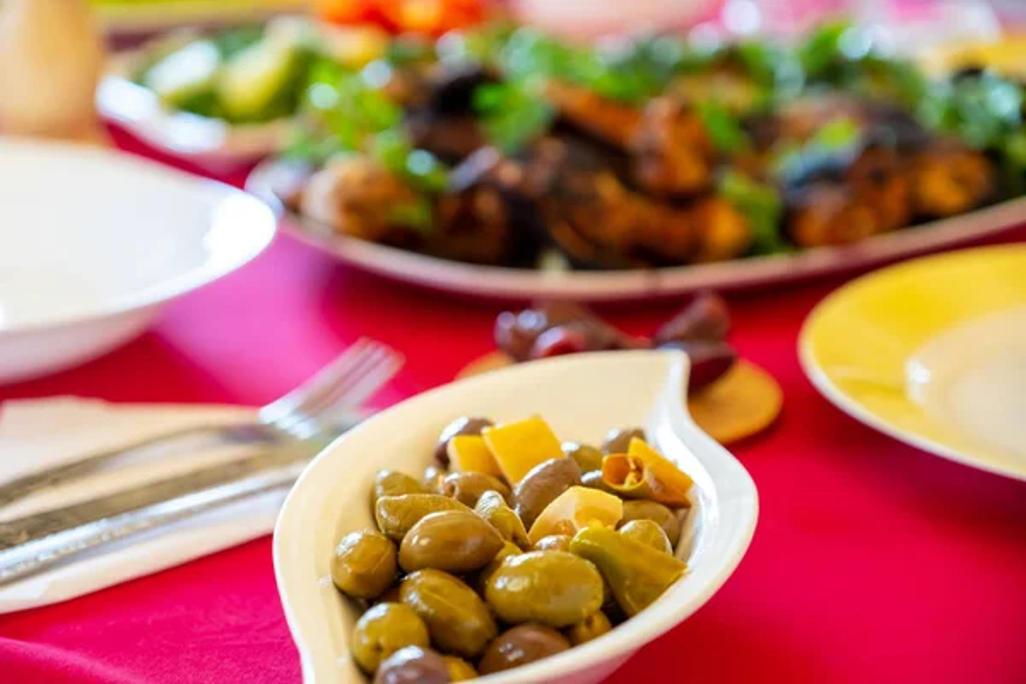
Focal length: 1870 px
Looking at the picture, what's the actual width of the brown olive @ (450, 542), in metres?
0.013 m
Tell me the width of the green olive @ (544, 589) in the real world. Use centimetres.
1.5 cm
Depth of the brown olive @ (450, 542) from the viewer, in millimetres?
393 mm
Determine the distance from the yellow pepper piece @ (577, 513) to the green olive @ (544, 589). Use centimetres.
2.8 cm
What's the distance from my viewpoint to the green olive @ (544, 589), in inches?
15.0 in
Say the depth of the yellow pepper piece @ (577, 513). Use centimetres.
40.6 cm
